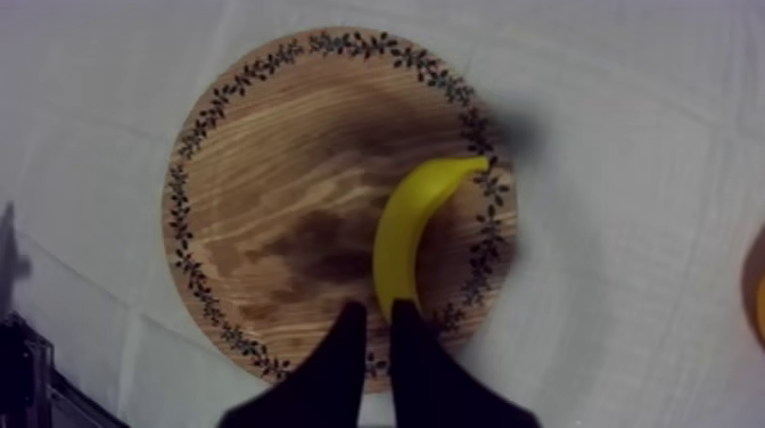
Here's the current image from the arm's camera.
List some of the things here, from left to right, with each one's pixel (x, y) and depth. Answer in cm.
- round wooden board: [281, 175]; 35.6 cm
- yellow banana: [420, 194]; 30.9 cm

